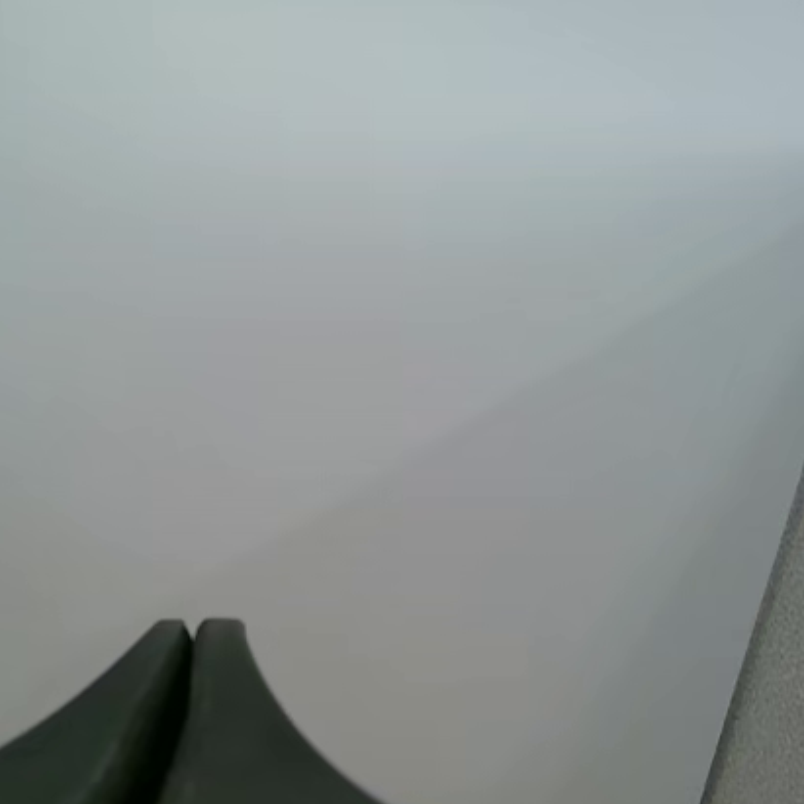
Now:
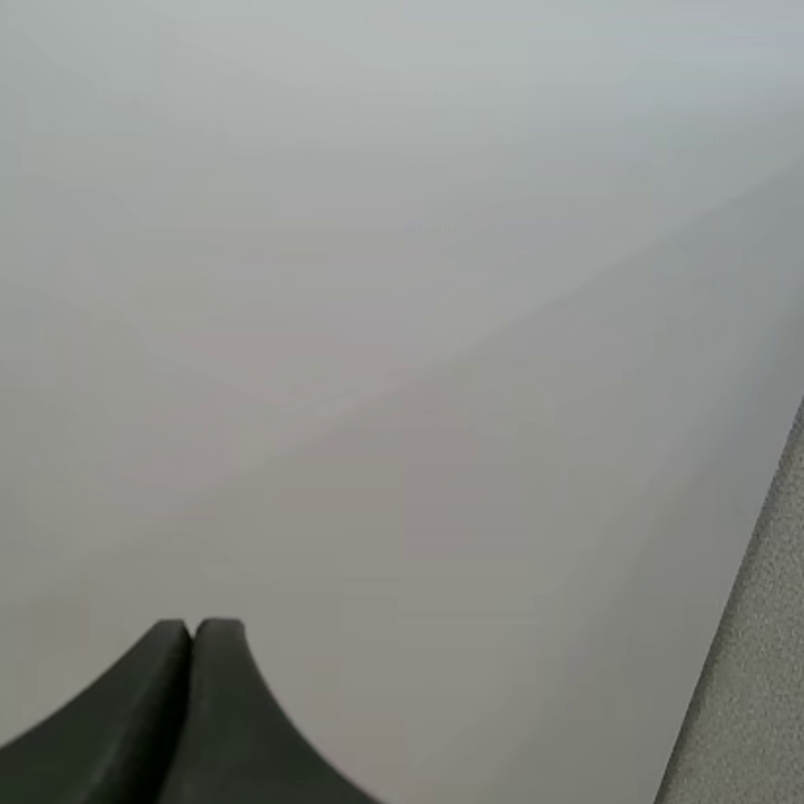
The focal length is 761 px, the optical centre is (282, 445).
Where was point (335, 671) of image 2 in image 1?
[353, 738]
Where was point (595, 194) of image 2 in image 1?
[591, 265]
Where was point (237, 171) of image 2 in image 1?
[244, 259]
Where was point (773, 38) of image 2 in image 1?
[756, 110]
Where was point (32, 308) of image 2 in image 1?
[50, 396]
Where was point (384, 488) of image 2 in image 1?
[395, 555]
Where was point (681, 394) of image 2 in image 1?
[686, 453]
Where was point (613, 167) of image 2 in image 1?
[607, 238]
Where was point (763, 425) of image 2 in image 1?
[771, 480]
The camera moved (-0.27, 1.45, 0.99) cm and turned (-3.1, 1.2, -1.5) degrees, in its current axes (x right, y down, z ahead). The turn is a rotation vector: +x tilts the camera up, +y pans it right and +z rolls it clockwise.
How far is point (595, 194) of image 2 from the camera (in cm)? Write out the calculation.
In image 1: (591, 265)
Lens distortion: small
With the camera's turn undone = (591, 265) rotated by (3.1, -1.2, 1.5) degrees = (582, 231)
Disparity in y = 231 - 194 = 37 px
Pixels from centre = 231 - 445 = -214 px
Depth = (focal length * move down - pixels from centre * move ahead) / disparity = (761 * 1.45 - (-214) * 0.99) / 37 = (1103.45 - (-211.86)) / 37 = 1315.31 / 37 = 35.5 cm
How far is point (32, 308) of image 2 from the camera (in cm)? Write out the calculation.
In image 1: (50, 396)
Lens distortion: small
With the camera's turn undone = (50, 396) rotated by (3.1, -1.2, 1.5) degrees = (33, 348)
Disparity in y = 348 - 308 = 40 px
Pixels from centre = 348 - 445 = -97 px
Depth = (focal length * move down - pixels from centre * move ahead) / disparity = (761 * 1.45 - (-97) * 0.99) / 40 = (1103.45 - (-96.03)) / 40 = 1199.48 / 40 = 30.0 cm
